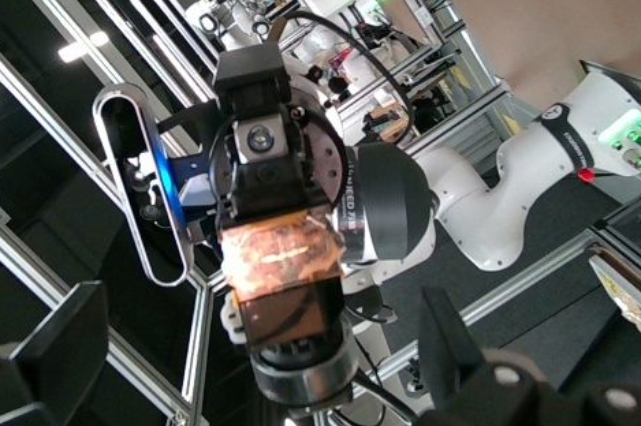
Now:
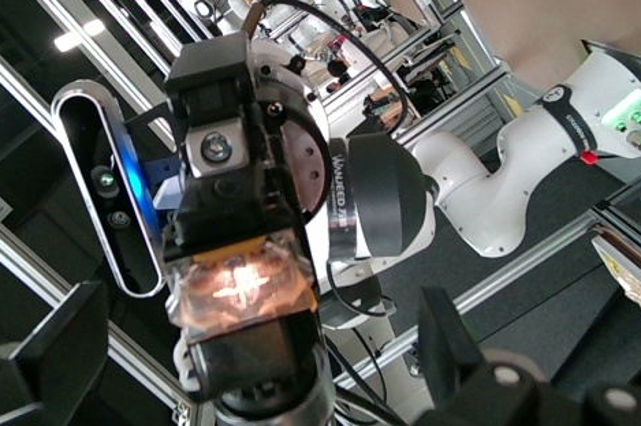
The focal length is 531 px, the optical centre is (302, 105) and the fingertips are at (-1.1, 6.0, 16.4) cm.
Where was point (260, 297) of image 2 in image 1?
[300, 263]
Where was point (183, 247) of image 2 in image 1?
[237, 219]
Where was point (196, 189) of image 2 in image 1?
[242, 173]
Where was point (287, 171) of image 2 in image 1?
[311, 165]
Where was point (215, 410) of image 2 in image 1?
[252, 365]
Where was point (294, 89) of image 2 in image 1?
[312, 96]
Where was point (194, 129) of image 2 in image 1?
[240, 122]
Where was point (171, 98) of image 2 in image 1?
[218, 97]
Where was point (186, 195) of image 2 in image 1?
[236, 179]
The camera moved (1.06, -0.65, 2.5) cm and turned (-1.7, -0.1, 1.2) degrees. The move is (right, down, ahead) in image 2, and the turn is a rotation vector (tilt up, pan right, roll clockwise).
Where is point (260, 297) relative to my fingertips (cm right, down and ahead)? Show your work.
Same point in image 1: (300, 263)
Lens distortion: small
Corrected for the turn = (300, 263) rotated by (1.7, 0.1, -1.2) degrees = (304, 246)
Parallax in y = 246 - 297 = -51 px
Pixels from centre = 246 - 105 = 141 px
Depth = (focal length * move down - pixels from centre * move ahead) / parallax = (531 * (-0.65) - 141 * 2.5) / (-51) = (-345.15 - 352.5) / (-51) = -697.65 / (-51) = 13.7 cm
Right of the camera = (x - centre x) * depth / focal length = (260 - 302) * 13.7 / 531 = -1.1 cm
Down from the camera = (y - centre y) * depth / focal length = (297 - 105) * 13.7 / 531 = 5.0 cm
Offset = (right, down, depth) - fingertips = (-1.1, 5.0, 13.7) - (-1.1, 6.0, 16.4) = (0.0, -1.0, -2.7) cm
Between the fingers? maybe
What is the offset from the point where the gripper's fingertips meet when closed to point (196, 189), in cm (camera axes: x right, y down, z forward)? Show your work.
Same point in image 1: (242, 173)
Lens distortion: small
Corrected for the turn = (242, 173) rotated by (1.7, 0.1, -1.2) degrees = (244, 158)
Parallax in x = 244 - 196 = 48 px
Pixels from centre = 244 - 302 = -58 px
Depth = (focal length * move right - pixels from centre * move ahead) / parallax = (531 * 1.06 - (-58) * 2.5) / 48 = (562.86 - (-145)) / 48 = 707.86 / 48 = 14.7 cm
Right of the camera = (x - centre x) * depth / focal length = (196 - 302) * 14.7 / 531 = -2.9 cm
Down from the camera = (y - centre y) * depth / focal length = (189 - 105) * 14.7 / 531 = 2.3 cm
Offset = (right, down, depth) - fingertips = (-2.9, 2.3, 14.7) - (-1.1, 6.0, 16.4) = (-1.8, -3.7, -1.7) cm
Between the fingers? no
